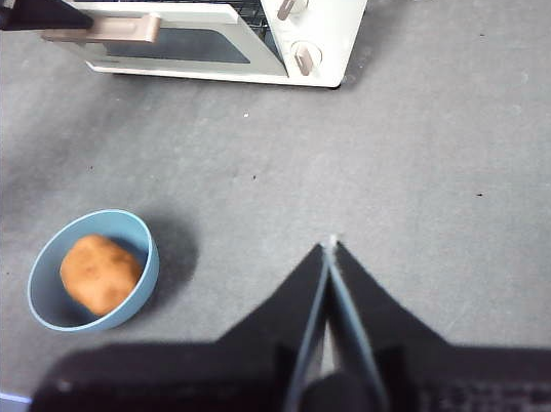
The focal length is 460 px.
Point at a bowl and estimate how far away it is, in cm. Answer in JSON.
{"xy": [141, 243], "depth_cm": 47.5}
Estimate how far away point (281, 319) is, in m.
0.09
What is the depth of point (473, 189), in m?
0.48
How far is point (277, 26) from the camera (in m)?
0.49
